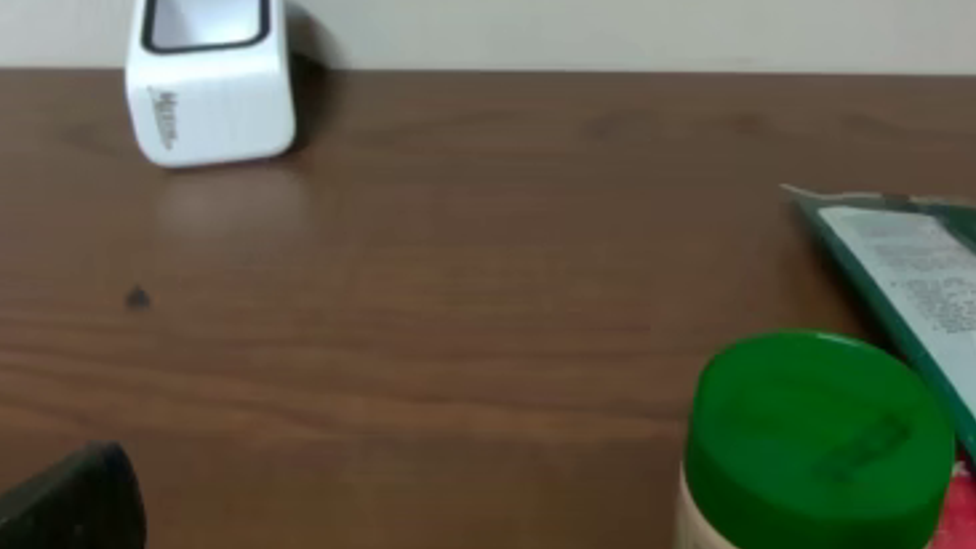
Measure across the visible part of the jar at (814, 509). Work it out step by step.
Actual size ≈ 6.0 cm
Edge pixels: (682, 490), (935, 527)
Size in pixels = √((935 - 682)² + (527 - 490)²) = 256 px
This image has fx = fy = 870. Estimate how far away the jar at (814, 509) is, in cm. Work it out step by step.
Distance from the camera = focal length · actual size / size in pixels = 870 · 6.0 / 256 = 20.4 cm
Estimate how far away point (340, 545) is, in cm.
28.4
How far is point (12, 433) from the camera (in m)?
0.33
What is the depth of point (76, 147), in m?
0.53
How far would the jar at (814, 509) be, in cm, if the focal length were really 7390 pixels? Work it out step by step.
Distance from the camera = focal length · actual size / size in pixels = 7390 · 6.0 / 256 = 173.2 cm
